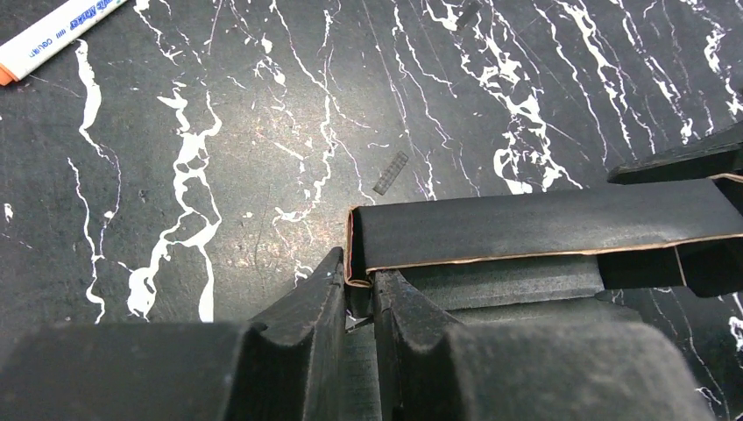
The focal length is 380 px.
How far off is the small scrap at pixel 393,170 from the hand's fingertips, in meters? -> 0.086 meters
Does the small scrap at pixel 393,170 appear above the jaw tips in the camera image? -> yes
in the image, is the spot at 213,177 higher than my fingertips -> yes
